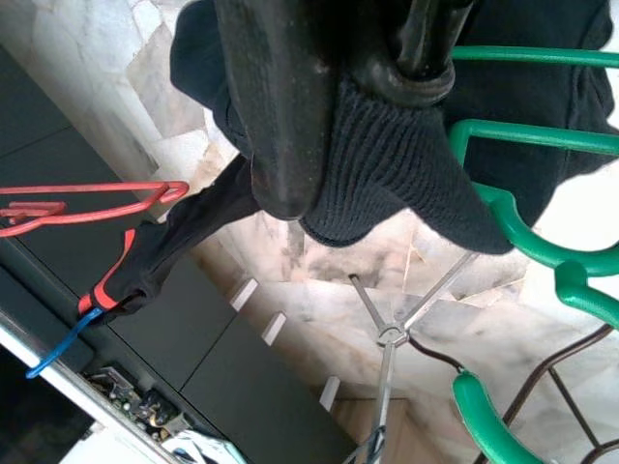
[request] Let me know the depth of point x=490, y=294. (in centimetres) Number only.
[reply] 107.7
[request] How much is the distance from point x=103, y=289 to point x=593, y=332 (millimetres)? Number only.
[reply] 1157
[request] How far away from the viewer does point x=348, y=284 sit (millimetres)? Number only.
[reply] 1281
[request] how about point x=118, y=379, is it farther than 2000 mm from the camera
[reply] no
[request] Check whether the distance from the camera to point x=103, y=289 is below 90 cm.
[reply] yes
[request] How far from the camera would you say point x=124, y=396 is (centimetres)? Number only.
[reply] 115.0
